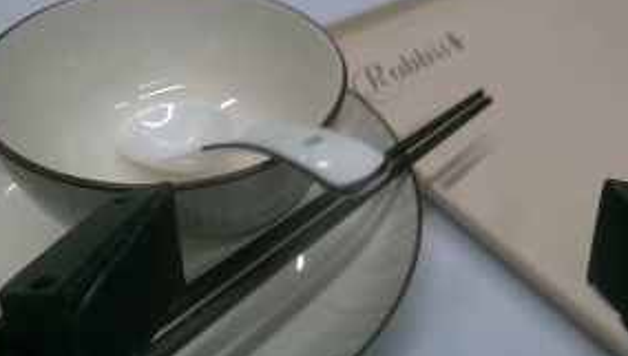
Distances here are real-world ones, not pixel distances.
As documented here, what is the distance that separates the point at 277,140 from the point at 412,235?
71mm

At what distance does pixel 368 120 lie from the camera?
0.22 m

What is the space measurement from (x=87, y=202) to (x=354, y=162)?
71mm

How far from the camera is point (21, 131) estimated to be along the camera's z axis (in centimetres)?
15.9

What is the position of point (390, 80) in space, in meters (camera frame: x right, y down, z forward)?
(0.045, -0.058, 0.282)

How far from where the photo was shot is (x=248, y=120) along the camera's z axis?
199 mm

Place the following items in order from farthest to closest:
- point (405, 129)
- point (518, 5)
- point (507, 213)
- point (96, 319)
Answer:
point (518, 5) → point (405, 129) → point (507, 213) → point (96, 319)

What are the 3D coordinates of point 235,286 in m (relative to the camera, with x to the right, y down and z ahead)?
(-0.029, 0.040, 0.179)

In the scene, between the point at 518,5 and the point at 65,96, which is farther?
the point at 518,5

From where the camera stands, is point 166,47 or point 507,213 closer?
point 166,47

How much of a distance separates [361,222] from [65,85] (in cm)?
12.6

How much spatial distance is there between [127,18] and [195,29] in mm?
27

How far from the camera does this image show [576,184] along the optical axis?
0.788ft

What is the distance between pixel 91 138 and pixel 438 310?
0.15 meters

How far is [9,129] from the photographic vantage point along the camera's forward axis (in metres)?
0.15

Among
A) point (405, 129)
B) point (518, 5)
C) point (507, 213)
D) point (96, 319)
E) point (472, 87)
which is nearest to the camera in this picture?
point (96, 319)

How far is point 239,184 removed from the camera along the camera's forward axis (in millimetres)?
130

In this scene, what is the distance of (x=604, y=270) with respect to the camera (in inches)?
3.41

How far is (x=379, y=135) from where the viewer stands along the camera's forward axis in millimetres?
212

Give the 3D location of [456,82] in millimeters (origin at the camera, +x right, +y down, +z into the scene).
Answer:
(87, -58, 287)

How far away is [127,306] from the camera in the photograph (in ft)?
0.24

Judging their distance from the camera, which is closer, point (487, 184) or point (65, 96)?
point (65, 96)
